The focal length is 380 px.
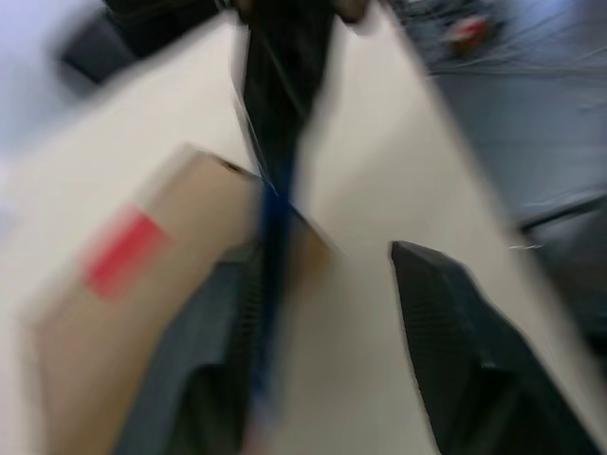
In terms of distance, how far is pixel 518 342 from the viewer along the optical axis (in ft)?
0.210

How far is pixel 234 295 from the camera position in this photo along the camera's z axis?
0.069 metres

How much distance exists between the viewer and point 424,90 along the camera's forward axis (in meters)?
0.317

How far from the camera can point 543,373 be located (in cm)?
6.3

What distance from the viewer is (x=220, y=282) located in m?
0.072

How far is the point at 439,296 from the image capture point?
0.235 feet

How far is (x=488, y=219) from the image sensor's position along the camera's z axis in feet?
0.694
